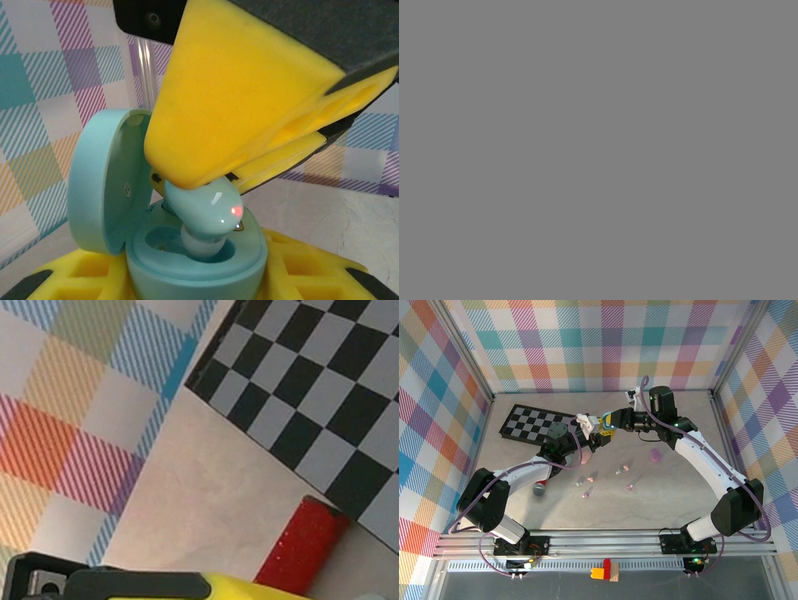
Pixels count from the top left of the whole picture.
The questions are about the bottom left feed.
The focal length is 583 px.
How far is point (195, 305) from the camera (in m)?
0.77
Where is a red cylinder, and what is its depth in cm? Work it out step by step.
Position in the image: (297, 547)
Endpoints: (280, 537), (324, 564)
Size in pixels = sqrt((324 - 280)^2 + (564 - 537)^2) = 52 px
Physical size: about 3.9 cm
Distance = focal length * physical size / size in pixels = 583 * 3.9 / 52 = 43.7 cm
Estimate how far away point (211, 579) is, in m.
0.12
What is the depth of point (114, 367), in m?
0.74
